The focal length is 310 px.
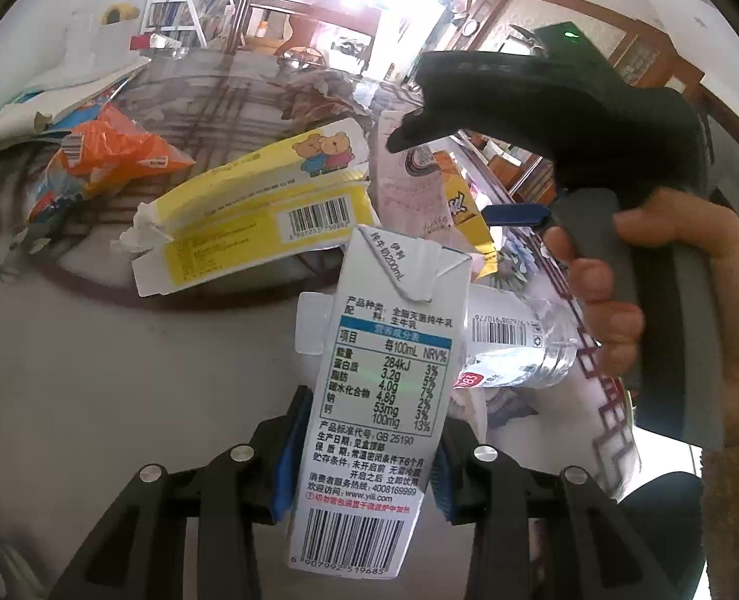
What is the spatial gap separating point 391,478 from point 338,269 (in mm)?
151

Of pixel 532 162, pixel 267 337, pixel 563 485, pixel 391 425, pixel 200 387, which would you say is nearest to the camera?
pixel 563 485

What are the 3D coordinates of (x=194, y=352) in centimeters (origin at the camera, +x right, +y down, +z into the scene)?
(-8.8, 2.5, 13.8)

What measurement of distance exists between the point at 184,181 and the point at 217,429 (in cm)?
18.6

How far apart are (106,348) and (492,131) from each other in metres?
0.21

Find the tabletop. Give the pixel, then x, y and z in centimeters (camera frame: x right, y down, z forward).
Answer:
(108, 382), at (-12.5, 3.8, 10.8)

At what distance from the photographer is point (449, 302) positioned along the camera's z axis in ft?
0.30

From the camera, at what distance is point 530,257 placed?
364 millimetres

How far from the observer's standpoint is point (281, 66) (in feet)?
1.52

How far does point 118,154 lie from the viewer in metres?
0.14

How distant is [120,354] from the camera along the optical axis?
0.12 metres

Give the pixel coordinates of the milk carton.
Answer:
(374, 403)

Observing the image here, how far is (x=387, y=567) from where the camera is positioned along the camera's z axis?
0.07 metres

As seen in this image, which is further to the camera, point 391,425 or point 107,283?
point 107,283

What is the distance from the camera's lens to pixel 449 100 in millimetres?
114

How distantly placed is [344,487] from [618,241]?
13.4 centimetres

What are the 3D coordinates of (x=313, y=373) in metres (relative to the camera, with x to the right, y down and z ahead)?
(-0.030, 0.038, 0.160)

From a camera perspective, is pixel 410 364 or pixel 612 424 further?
pixel 612 424

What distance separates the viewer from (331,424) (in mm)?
83
